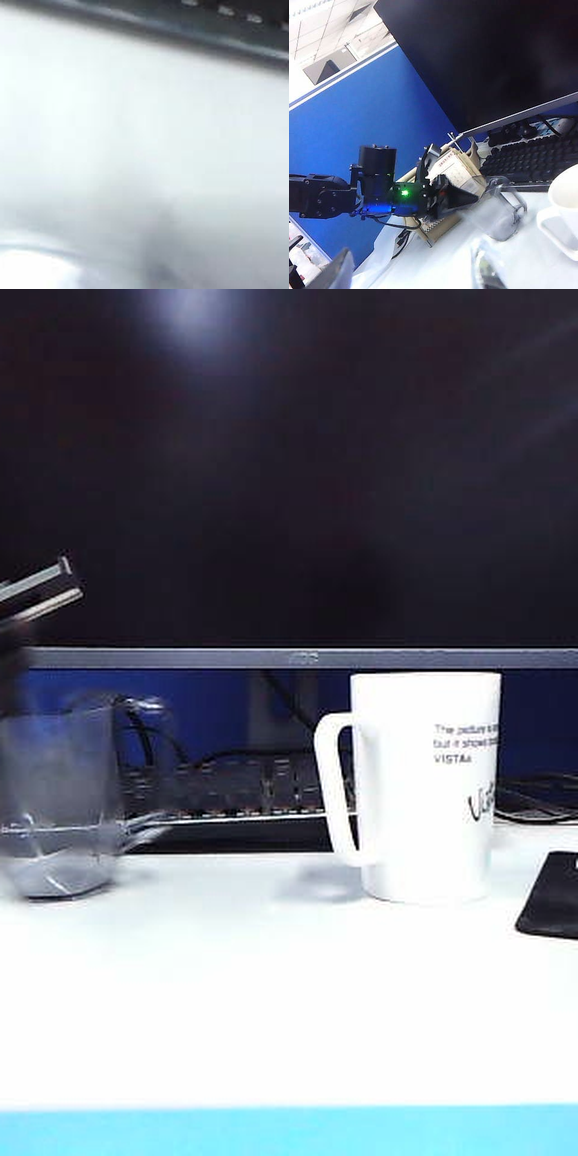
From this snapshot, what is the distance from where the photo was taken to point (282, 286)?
0.226 m

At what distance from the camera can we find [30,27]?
200 millimetres

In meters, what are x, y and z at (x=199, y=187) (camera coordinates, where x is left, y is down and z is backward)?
(-0.018, 0.014, -0.218)

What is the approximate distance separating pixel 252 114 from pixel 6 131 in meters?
0.091

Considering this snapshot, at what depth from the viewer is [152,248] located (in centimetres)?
20.4

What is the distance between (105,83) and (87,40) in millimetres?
15

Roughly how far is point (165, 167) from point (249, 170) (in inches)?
1.30

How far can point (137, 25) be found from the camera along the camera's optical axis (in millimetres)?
198

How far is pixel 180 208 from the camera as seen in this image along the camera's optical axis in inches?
8.38

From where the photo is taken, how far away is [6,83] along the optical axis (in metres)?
0.192

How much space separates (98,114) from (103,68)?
16 millimetres

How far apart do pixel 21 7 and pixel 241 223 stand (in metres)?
0.099

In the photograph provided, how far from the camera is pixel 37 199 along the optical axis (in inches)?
7.42

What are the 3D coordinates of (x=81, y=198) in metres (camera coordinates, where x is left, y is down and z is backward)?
(0.018, 0.016, -0.196)

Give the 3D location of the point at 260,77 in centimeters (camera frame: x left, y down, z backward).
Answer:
(-4.1, -2.4, -24.3)

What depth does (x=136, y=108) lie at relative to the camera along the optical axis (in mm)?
213

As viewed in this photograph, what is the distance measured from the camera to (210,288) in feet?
0.695
